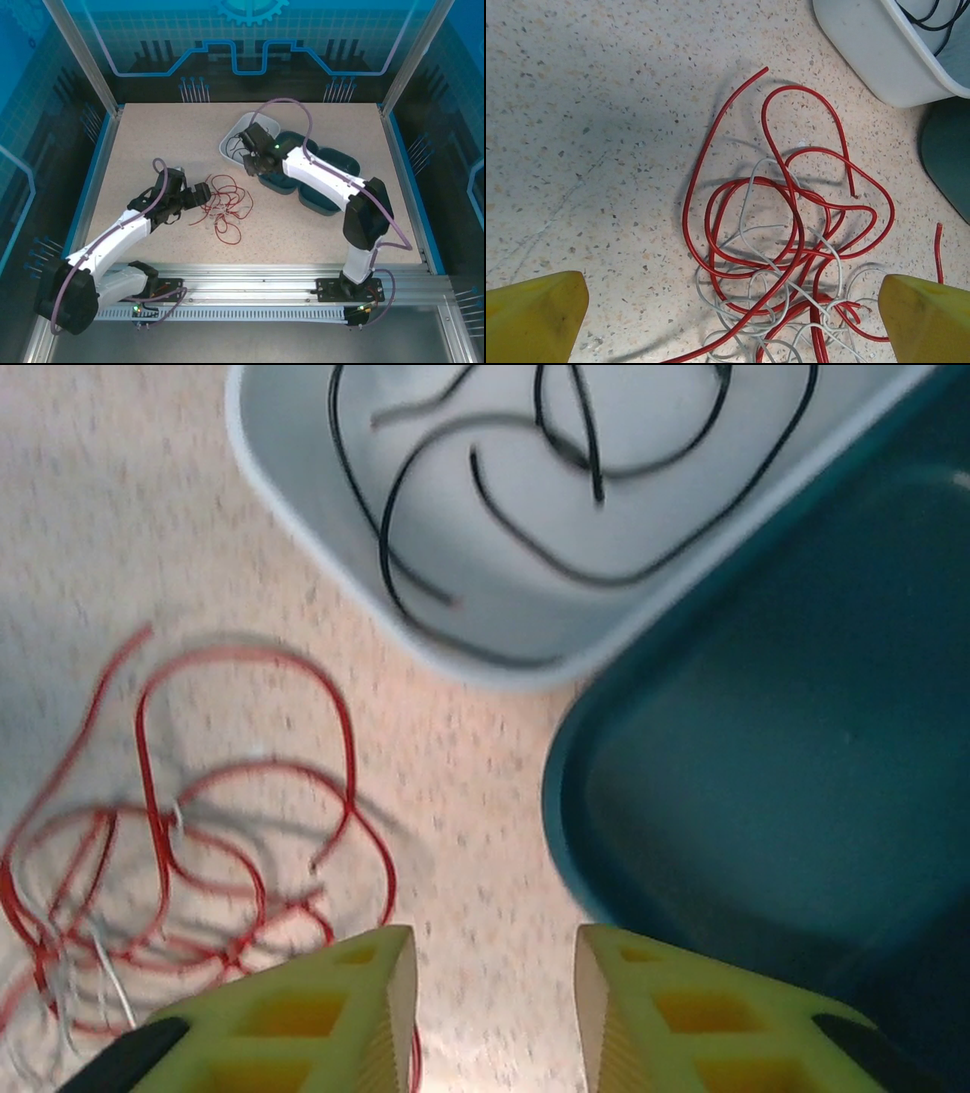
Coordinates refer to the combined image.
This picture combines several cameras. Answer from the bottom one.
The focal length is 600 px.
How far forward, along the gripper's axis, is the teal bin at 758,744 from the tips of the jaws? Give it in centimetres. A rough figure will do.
14 centimetres

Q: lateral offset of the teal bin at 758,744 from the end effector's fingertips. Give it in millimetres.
105 millimetres to the right

